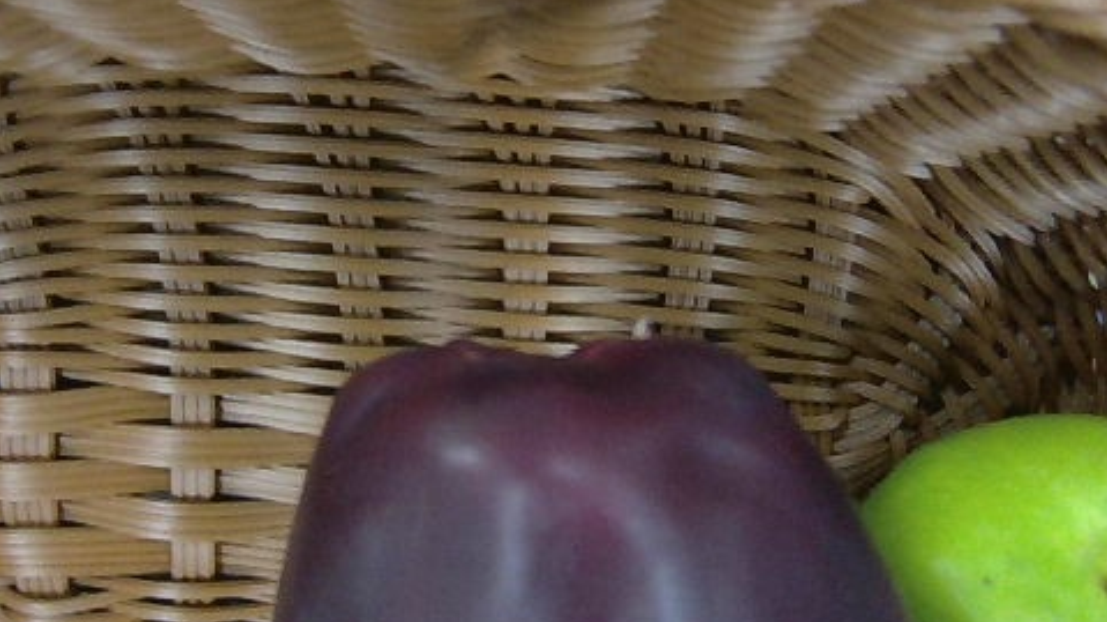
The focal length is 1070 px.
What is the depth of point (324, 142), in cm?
20.3
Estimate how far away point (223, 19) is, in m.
0.177
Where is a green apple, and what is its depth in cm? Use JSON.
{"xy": [1059, 549], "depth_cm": 16.6}
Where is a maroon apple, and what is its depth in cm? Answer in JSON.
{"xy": [592, 606], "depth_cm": 12.2}
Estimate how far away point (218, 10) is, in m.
0.174
